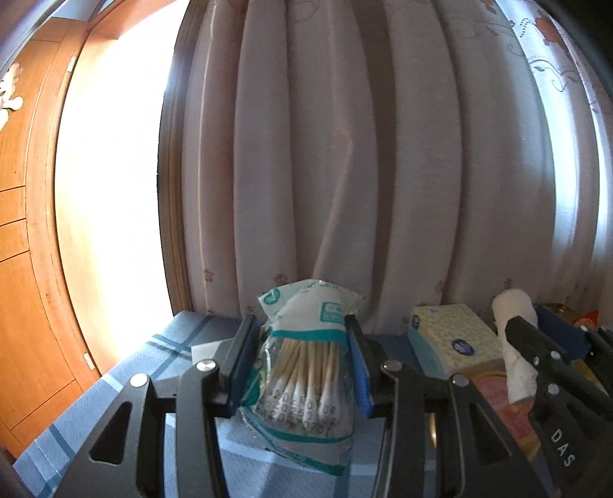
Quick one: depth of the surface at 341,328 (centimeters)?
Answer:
Roughly 10.6 cm
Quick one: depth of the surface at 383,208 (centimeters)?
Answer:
Roughly 26.2 cm
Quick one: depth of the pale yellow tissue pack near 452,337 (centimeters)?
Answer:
Roughly 20.5 cm
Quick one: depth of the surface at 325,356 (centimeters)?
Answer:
Roughly 9.2 cm
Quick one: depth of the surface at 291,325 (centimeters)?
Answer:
Roughly 10.6 cm
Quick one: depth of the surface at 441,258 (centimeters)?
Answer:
Roughly 26.3 cm
